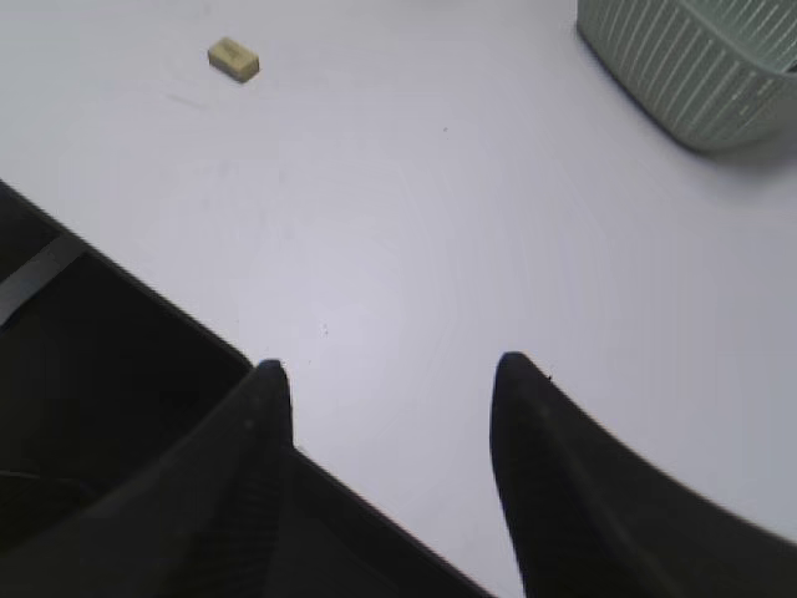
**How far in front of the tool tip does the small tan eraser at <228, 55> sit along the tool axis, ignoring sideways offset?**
14.9 inches

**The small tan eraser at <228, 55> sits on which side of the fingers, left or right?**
left

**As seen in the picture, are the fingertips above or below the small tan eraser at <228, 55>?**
below

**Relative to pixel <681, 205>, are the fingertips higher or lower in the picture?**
lower

